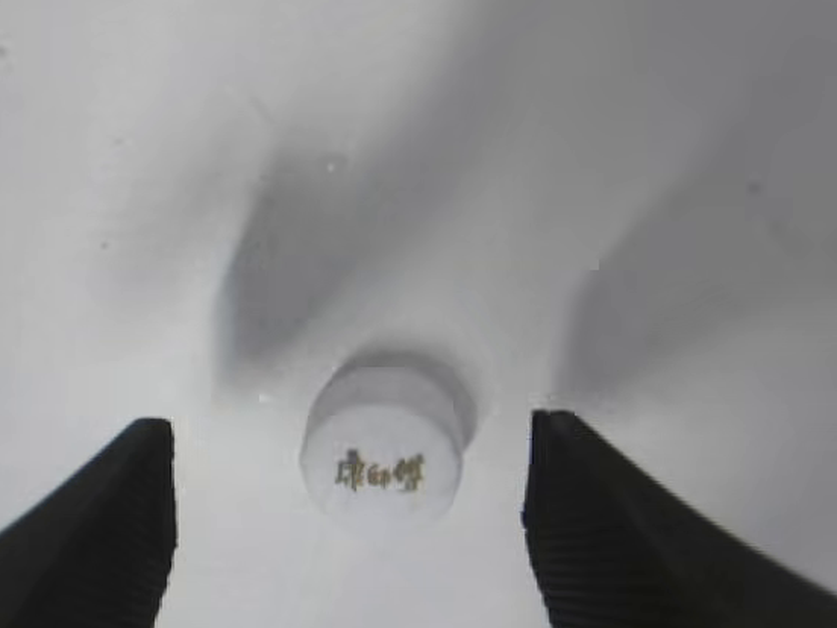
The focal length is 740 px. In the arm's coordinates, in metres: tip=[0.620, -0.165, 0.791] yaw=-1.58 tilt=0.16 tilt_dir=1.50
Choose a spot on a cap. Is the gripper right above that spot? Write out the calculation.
Cap: at (382, 458)
Spot straight below the gripper: (358, 444)
Offset right in the image ~ 0.004 m
Offset up in the image ~ -0.003 m
Image right, in the arm's axes = (cos(yaw), sin(yaw)) = (cos(-1.58), sin(-1.58)) = (-0.009, -1.000)
Image up, in the arm's axes = (-sin(yaw), cos(yaw)) = (1.000, -0.009)
Move = offset right * image right + offset up * image up = 0.004 * (-0.009, -1.000) + (-0.003) * (1.000, -0.009) = (-0.003, -0.004) m
Target = tip + move = (0.620, -0.165) + (-0.003, -0.004) = (0.617, -0.169) m
Length of the move = sqrt((-0.003)**2 + (-0.004)**2) = 0.005 m
Lined up (within 0.02 m)? 0.005 < 0.02, so yes
